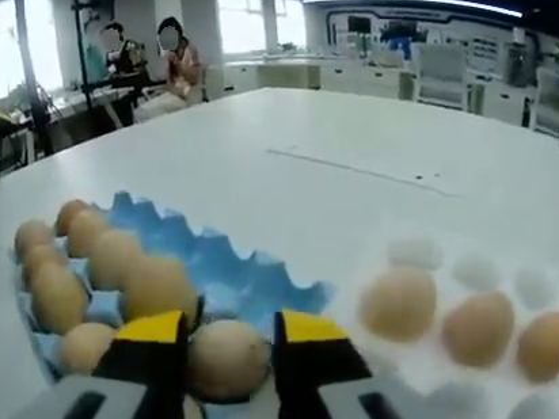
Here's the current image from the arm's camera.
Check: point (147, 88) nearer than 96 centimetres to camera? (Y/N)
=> N
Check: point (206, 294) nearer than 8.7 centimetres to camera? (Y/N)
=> N
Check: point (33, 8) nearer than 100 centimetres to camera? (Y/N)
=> N
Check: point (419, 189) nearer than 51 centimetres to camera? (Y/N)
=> Y
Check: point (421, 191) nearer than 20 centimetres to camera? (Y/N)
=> N
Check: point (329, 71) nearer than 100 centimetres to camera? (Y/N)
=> N
